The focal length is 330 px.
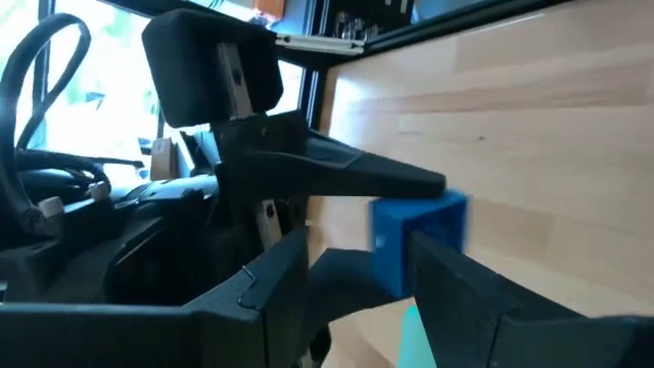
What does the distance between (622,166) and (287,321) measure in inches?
11.86

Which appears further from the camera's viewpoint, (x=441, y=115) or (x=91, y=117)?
(x=91, y=117)

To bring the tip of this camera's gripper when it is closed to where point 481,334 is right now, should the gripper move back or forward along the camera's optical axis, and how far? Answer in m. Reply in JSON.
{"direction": "back", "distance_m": 0.048}

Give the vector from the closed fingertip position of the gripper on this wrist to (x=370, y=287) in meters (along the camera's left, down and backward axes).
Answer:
(-0.008, 0.025, -0.035)

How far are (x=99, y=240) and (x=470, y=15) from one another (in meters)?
0.41

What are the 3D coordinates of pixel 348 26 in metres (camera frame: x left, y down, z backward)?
(-0.039, -0.334, -0.683)

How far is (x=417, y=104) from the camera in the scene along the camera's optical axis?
45.1cm

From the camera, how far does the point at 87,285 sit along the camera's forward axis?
4.31 inches

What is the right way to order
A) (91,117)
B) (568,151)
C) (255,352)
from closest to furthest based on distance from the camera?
(255,352) → (568,151) → (91,117)

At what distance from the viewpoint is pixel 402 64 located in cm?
48.6

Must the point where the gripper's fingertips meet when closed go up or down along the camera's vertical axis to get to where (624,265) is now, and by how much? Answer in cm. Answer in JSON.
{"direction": "down", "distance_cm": 3.9}

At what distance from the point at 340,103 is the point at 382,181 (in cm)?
51.6

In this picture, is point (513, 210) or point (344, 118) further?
point (344, 118)

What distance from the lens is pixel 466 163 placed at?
0.38m

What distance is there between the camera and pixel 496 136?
347mm

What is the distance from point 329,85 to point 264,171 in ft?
1.85

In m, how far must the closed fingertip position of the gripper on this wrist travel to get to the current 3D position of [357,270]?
0.04

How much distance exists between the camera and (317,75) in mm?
658

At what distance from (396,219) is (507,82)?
0.989 ft

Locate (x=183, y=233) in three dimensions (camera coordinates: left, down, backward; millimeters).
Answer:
(67, 21, -150)

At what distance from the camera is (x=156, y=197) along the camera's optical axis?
14.9 centimetres

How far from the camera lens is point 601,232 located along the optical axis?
260mm

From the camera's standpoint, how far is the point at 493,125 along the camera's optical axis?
350mm

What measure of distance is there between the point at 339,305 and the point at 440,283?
0.272 ft

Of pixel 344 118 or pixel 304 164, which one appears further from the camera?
pixel 344 118

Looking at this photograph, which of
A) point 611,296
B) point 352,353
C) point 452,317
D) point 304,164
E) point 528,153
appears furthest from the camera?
point 352,353

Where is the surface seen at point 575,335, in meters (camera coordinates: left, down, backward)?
(-0.030, 0.018, -0.040)
